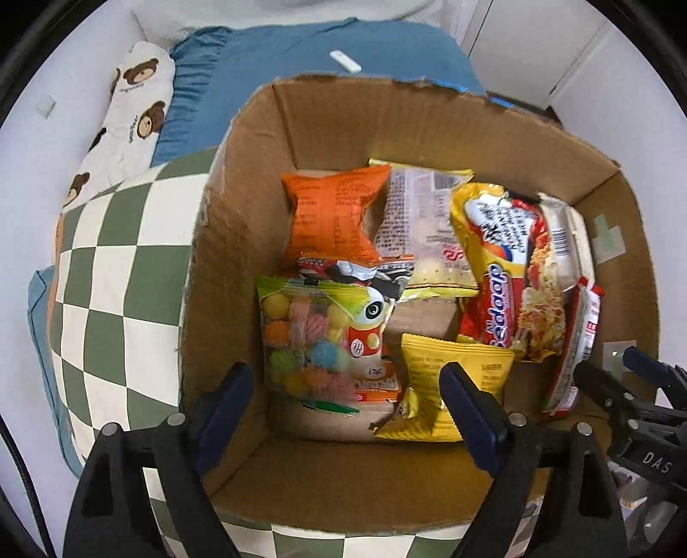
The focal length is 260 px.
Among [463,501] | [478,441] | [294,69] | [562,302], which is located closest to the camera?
[478,441]

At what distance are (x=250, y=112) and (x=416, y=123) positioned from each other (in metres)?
0.116

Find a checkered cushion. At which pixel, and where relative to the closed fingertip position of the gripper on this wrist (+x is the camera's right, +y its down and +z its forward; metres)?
(120,275), offset (-0.229, -0.050, 0.071)

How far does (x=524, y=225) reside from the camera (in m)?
0.185

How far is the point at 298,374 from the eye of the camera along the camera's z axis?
0.154 meters

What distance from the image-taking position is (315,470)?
0.132 metres

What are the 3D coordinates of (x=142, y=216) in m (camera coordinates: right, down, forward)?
(-0.209, -0.077, 0.211)

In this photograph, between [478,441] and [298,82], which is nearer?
[478,441]

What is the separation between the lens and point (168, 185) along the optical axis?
21.6 centimetres

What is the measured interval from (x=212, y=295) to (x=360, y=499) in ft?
0.415

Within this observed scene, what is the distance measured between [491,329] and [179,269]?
259 mm

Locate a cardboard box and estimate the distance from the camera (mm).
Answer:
(241,241), 143 mm

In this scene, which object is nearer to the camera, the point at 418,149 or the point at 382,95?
the point at 382,95

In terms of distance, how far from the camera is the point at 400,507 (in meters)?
0.092

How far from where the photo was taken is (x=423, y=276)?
189mm

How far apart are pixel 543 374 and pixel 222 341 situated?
0.259m

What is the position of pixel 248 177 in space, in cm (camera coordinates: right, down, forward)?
(-5.7, -6.8, 14.2)

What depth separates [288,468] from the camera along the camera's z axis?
5.17 inches

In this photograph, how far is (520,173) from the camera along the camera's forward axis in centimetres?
18.5
